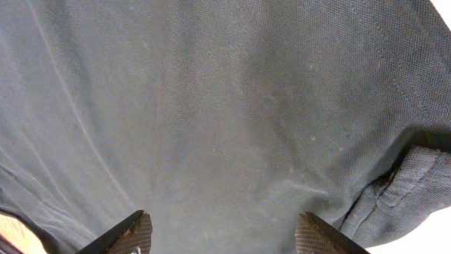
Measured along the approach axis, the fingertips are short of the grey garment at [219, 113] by 9.3 cm.
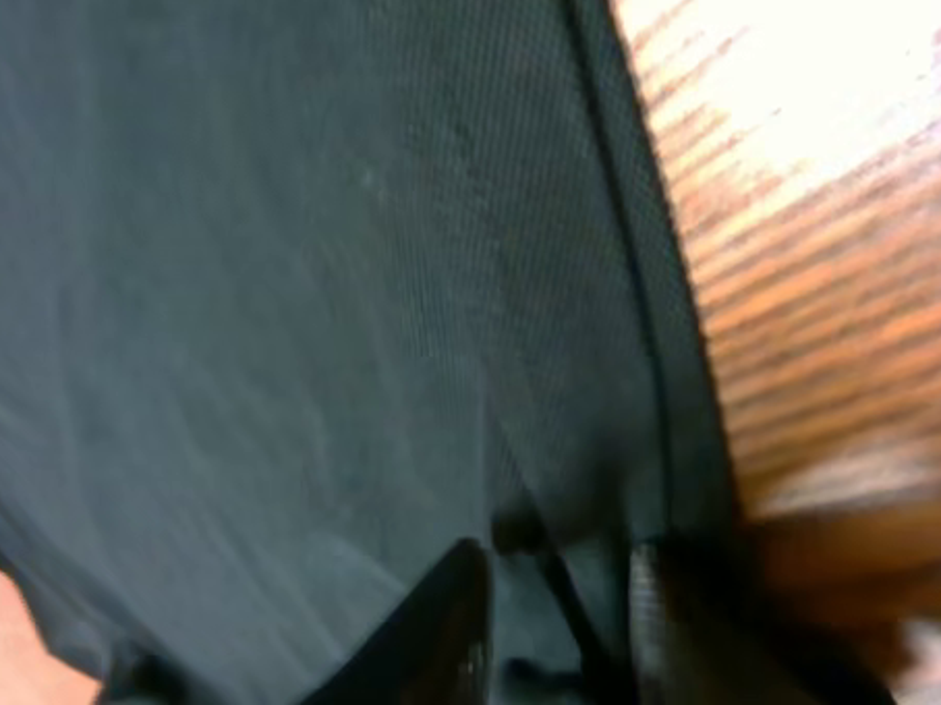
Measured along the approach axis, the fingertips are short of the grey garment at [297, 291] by 3.7 cm.
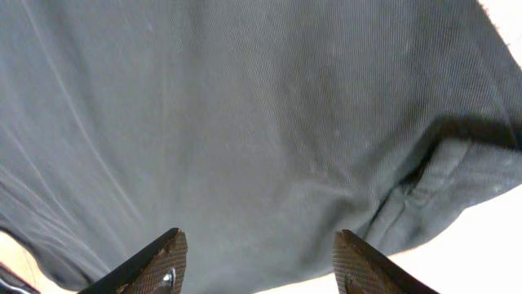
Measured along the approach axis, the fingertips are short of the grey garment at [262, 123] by 8.9 cm.
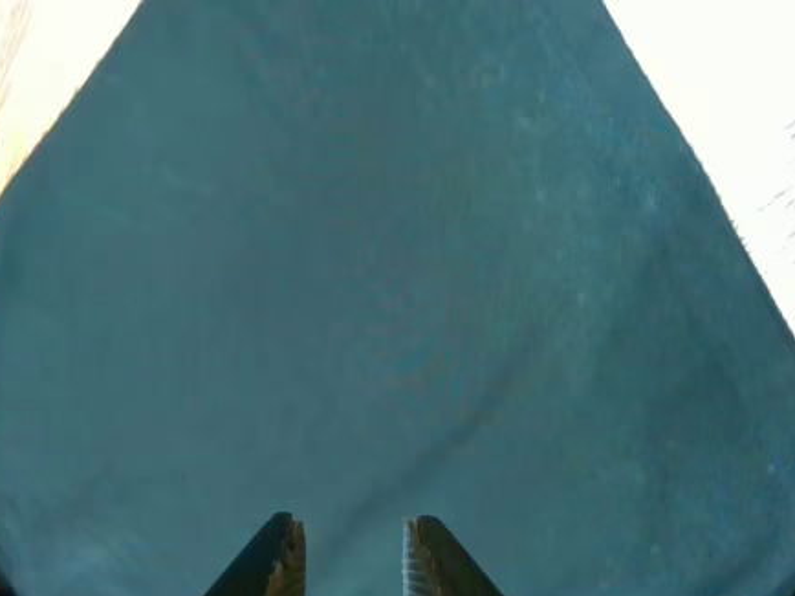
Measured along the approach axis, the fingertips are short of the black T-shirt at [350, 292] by 18.5 cm.
